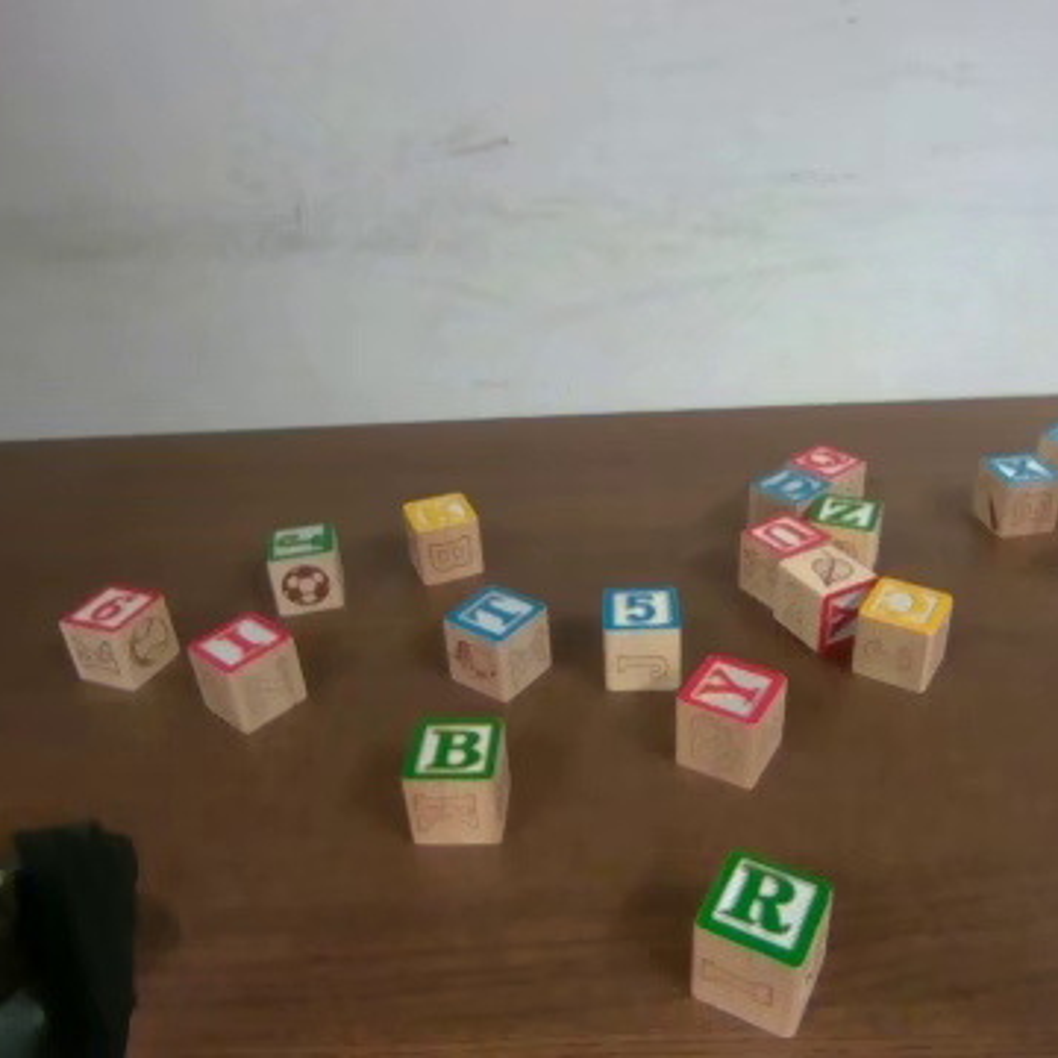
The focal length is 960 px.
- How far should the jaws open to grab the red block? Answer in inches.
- About 1.5 in.
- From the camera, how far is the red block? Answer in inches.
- 12.7 in from the camera.
